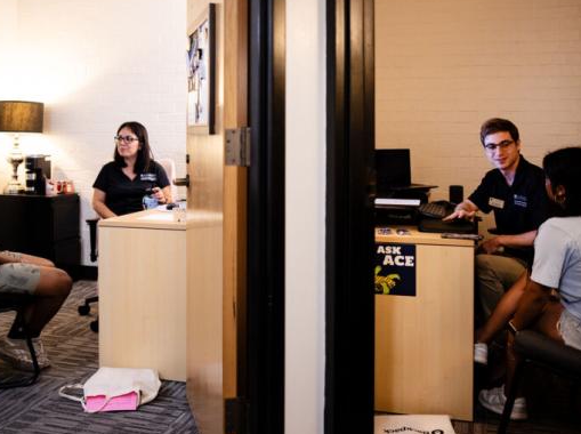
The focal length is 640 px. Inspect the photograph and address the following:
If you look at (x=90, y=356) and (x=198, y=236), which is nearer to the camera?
(x=198, y=236)

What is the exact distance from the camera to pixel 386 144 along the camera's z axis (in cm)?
449

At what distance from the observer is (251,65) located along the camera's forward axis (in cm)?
171

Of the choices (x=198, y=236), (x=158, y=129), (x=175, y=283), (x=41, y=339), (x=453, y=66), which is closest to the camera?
(x=198, y=236)

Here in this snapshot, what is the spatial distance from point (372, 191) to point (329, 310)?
0.35 m

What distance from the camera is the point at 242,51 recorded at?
67.8 inches

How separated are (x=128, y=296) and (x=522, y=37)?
299 cm

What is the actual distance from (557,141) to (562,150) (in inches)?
78.4

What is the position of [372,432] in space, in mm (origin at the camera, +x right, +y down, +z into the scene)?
(236, 620, 1851)

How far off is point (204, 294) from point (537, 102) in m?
2.94

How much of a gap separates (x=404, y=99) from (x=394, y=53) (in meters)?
0.33

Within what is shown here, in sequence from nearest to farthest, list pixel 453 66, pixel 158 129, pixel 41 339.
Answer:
pixel 41 339
pixel 453 66
pixel 158 129

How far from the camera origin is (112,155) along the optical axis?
5.25 m

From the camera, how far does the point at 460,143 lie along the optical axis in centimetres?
437

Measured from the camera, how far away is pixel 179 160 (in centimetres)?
520

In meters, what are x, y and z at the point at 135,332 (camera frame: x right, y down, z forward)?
(-0.74, 0.55, 3.02)

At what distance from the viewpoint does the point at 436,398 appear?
2.64m

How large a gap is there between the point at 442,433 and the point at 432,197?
2.24m

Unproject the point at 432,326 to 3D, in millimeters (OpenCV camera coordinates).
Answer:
(573, 442, 2613)

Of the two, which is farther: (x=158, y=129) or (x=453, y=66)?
(x=158, y=129)

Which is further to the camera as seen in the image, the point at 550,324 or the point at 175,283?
the point at 175,283

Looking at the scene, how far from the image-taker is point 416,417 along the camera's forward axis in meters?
2.60

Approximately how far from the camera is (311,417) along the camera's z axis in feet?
5.94
